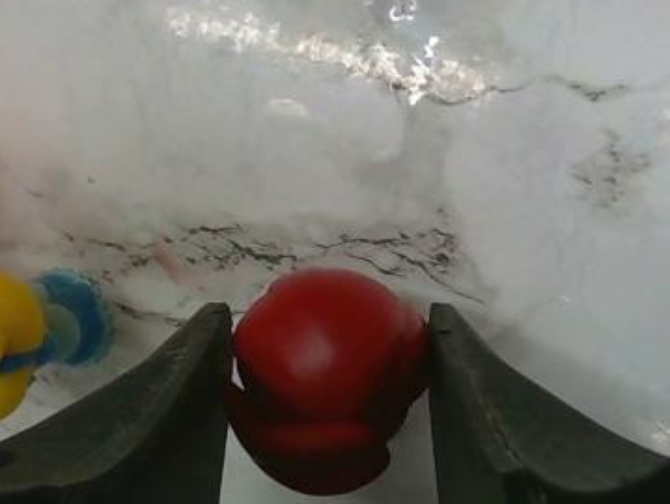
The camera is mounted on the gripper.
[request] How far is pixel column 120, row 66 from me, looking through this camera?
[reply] It's about 183 millimetres away.
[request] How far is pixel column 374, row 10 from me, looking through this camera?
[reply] It's about 167 millimetres away.
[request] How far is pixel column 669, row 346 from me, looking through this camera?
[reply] It's about 156 millimetres away.
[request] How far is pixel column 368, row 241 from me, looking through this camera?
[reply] It's about 170 millimetres away.
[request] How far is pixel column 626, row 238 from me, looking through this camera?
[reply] It's about 157 millimetres away.
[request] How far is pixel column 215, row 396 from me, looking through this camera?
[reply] It's about 126 millimetres away.
